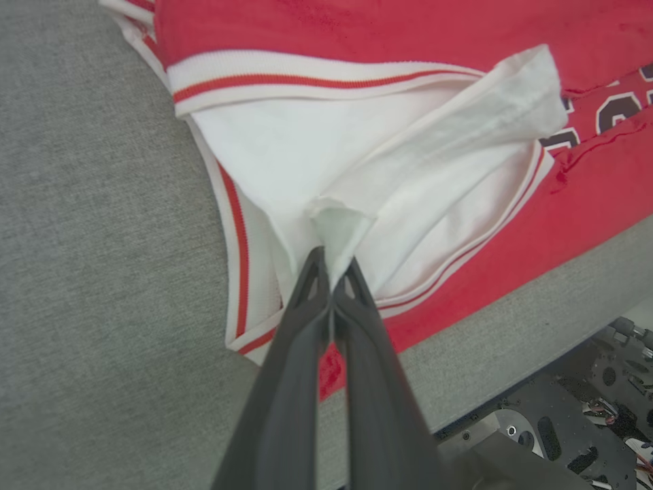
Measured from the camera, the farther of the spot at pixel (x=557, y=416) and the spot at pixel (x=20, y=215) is the spot at pixel (x=557, y=416).
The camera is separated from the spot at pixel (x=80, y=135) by 4.9 inches.
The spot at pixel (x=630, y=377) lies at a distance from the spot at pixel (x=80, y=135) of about 25.2 inches.
